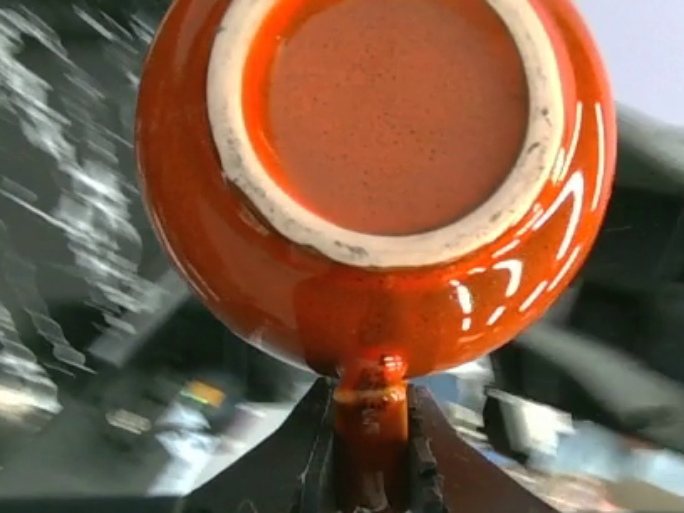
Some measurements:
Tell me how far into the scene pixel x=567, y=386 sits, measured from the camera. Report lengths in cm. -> About 21.9 cm
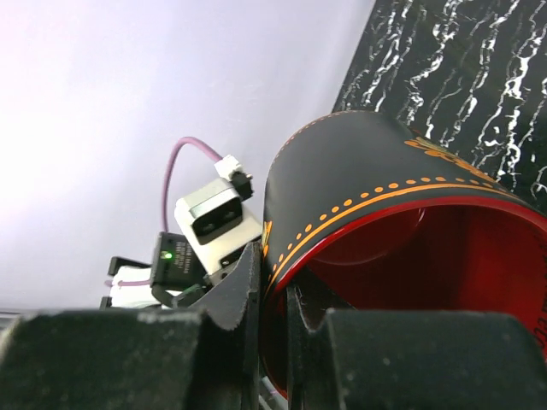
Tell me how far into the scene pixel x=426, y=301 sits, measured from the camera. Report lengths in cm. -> About 17.5 cm
